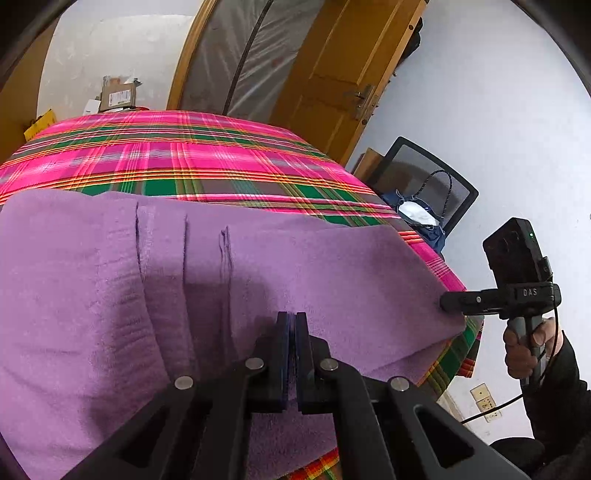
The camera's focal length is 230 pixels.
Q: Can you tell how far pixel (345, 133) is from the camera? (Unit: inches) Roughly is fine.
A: Roughly 35 inches.
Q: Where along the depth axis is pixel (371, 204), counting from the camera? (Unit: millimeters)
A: 384 millimeters or so.
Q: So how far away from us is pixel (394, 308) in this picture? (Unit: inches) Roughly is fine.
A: Around 7 inches.
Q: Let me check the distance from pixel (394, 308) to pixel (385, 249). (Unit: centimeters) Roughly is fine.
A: Straight line: 7 centimeters.
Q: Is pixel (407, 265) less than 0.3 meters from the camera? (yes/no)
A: Yes.
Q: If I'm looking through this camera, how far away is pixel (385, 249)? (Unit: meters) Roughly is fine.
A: About 0.21 meters.
